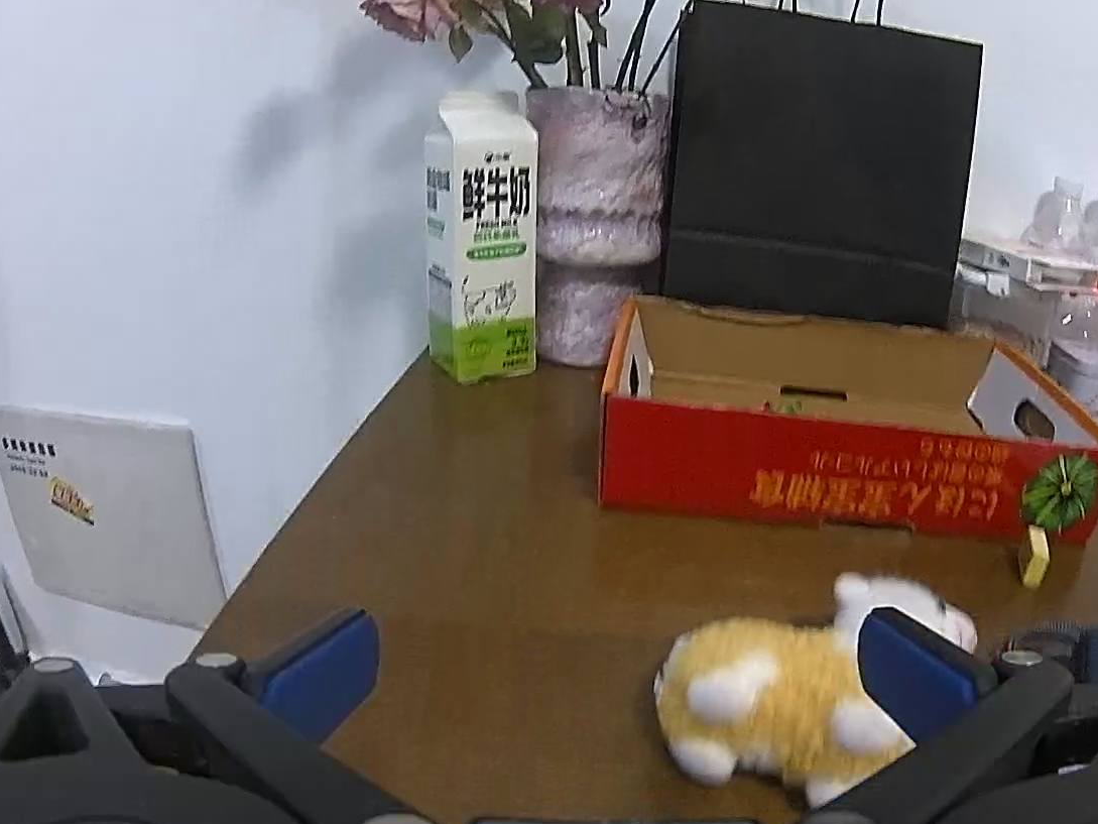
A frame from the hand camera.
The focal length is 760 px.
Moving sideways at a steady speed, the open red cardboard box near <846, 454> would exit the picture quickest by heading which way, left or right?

right

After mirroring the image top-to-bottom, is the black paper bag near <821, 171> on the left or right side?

right

